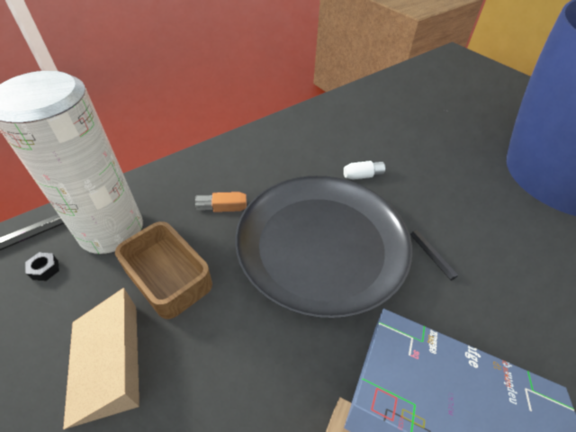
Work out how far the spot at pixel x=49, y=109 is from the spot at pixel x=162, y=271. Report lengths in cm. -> Roughly 13.7 centimetres.
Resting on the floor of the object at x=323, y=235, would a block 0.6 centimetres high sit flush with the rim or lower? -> Yes.
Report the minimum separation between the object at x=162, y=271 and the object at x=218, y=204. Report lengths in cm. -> Roughly 3.5 centimetres.
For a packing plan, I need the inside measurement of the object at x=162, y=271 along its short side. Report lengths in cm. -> Roughly 3.9 centimetres.
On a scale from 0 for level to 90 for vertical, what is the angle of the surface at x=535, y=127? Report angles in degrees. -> Roughly 81°.
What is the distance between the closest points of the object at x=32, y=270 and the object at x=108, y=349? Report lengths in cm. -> Roughly 4.7 centimetres.
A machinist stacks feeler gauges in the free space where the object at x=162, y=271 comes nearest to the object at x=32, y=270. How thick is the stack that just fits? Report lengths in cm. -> Roughly 5.0 centimetres.
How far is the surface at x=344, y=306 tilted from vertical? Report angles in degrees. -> Roughly 63°.
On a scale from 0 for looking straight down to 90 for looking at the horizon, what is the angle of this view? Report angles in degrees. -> Roughly 41°.
